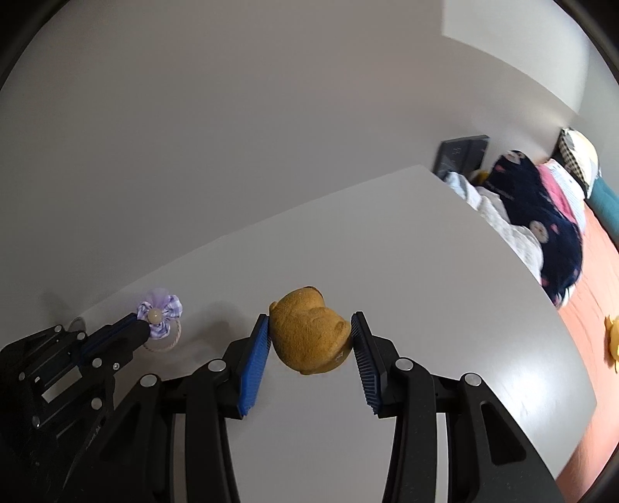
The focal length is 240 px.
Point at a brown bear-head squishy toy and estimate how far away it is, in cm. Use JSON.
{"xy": [309, 335], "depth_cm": 10.1}
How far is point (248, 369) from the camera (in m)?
0.078
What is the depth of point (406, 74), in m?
0.197
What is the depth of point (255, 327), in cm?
10.5
